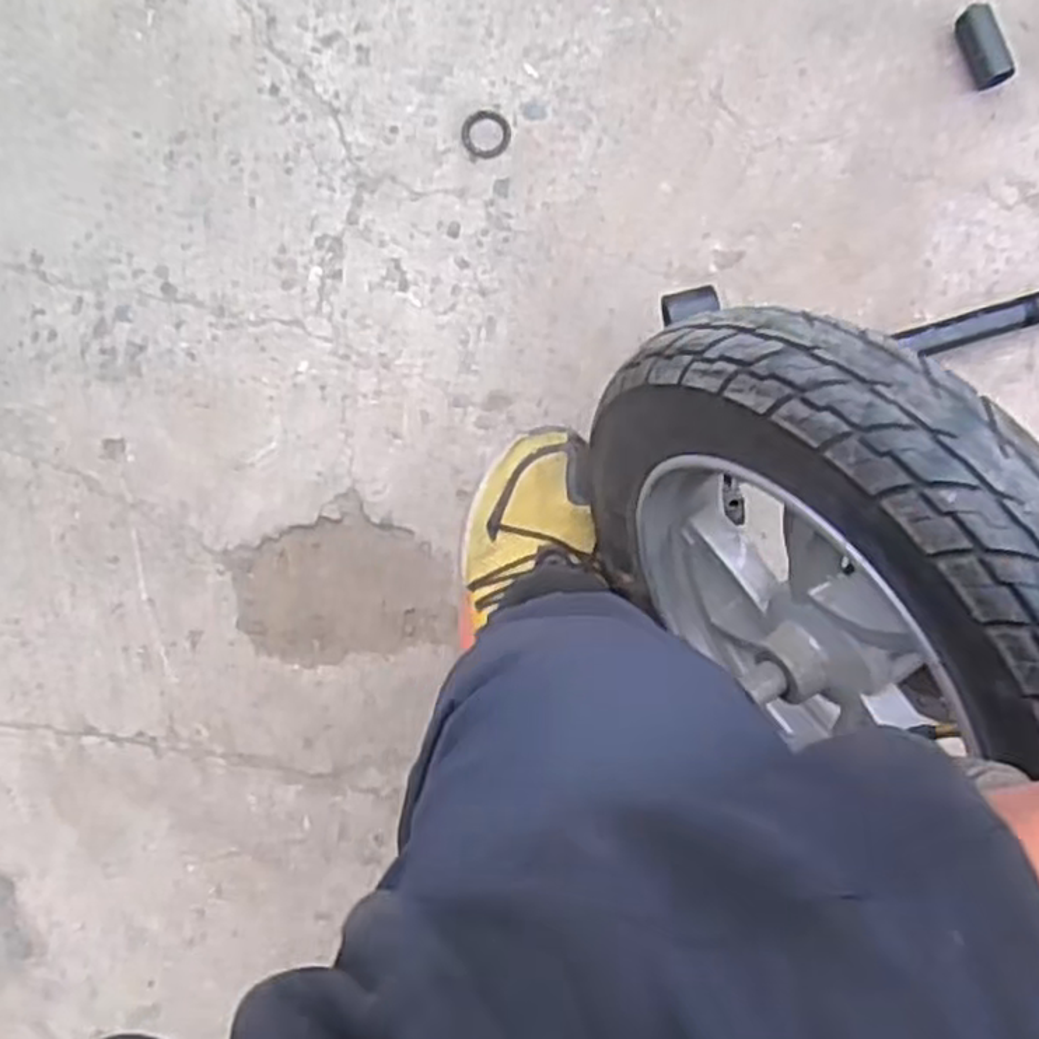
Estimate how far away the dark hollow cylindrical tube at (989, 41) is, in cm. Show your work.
Endpoints: (968, 5), (1001, 84)
Actual size: about 7.1 cm
Apparent size = sqrt((1001 - 968)^2 + (84 - 5)^2) = 86 px
Focal length: about 960 px
Distance = focal length * actual size / apparent size = 960 * 7.1 / 86 = 79.3 cm
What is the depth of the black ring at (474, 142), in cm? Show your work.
Endpoints: (460, 134), (511, 134)
Actual size: about 4.2 cm
Apparent size = 511 - 460 = 51 px
Distance = focal length * actual size / apparent size = 960 * 4.2 / 51 = 79.1 cm
